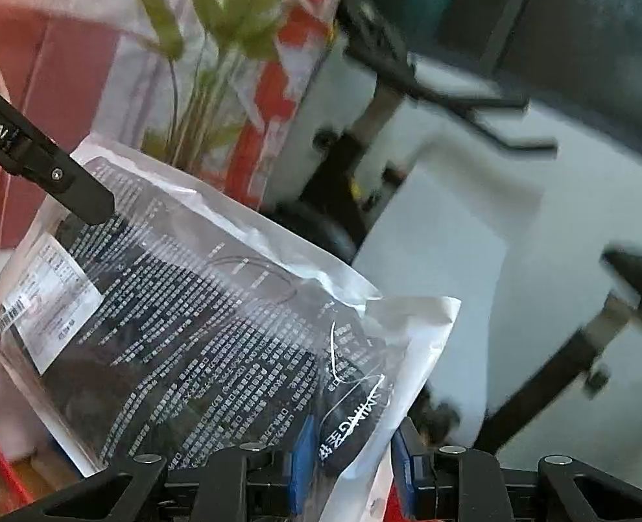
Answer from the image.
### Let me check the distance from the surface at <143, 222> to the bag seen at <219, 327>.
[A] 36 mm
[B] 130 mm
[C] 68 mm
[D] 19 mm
[C] 68 mm

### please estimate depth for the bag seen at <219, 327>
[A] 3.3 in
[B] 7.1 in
[B] 7.1 in

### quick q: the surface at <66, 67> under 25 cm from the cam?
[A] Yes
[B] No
[B] No

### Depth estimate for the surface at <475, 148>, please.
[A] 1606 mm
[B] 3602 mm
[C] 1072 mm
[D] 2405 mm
[C] 1072 mm

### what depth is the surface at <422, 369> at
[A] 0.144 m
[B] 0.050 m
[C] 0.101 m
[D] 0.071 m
[A] 0.144 m

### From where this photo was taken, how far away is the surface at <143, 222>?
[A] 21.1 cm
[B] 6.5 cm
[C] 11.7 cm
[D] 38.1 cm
[A] 21.1 cm

